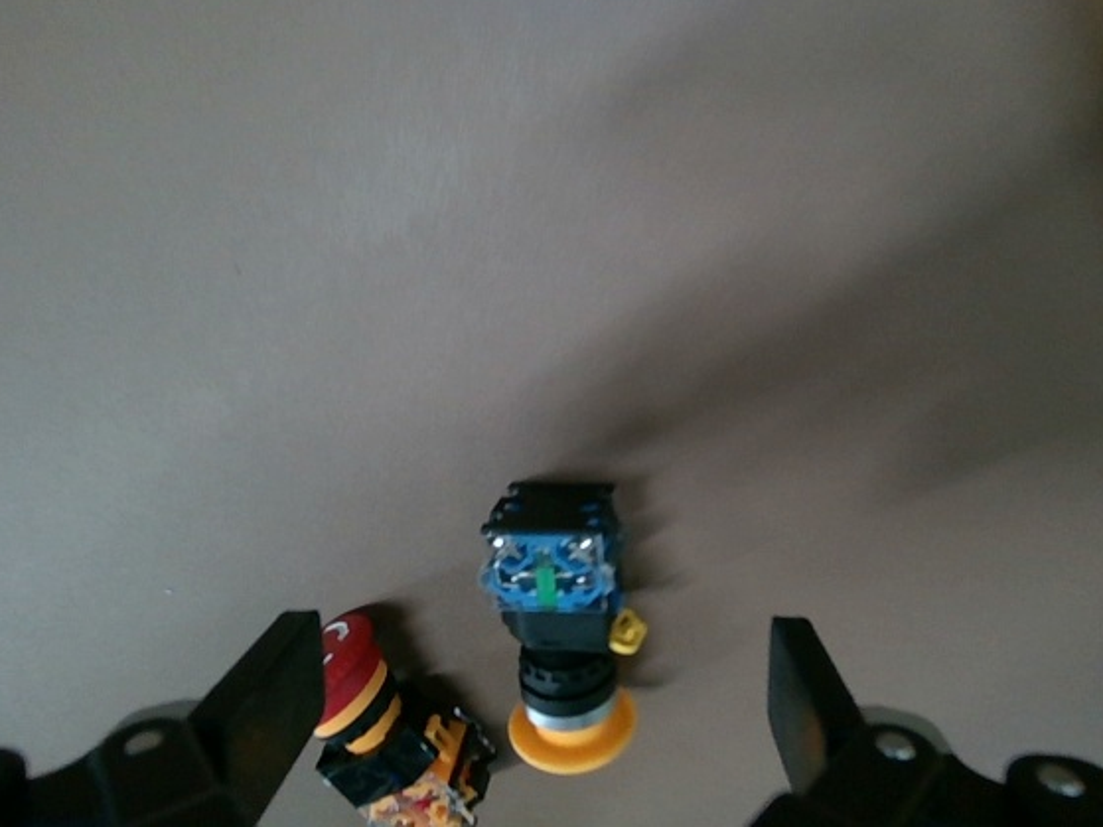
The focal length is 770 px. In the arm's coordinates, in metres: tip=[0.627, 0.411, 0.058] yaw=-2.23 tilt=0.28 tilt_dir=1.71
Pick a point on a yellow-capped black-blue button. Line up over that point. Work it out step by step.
Yellow-capped black-blue button: at (555, 612)
Spot straight below the gripper: (585, 554)
Error right in the picture ~ -0.009 m
Error up in the picture ~ -0.018 m
Picture right, in the arm's axes = (cos(yaw), sin(yaw)) = (cos(-2.23), sin(-2.23)) = (-0.612, -0.790)
Picture up, in the arm's axes = (-sin(yaw), cos(yaw)) = (0.790, -0.612)
Move = error right * picture right + error up * picture up = -0.009 * (-0.612, -0.790) + (-0.018) * (0.790, -0.612) = (-0.009, 0.018) m
New position = tip + move = (0.627, 0.411) + (-0.009, 0.018) = (0.618, 0.429) m
Length of the move = sqrt((-0.009)**2 + 0.018**2) = 0.02012 m
Lined up before moving (within 0.02 m)? 0.02012 >= 0.02, so no
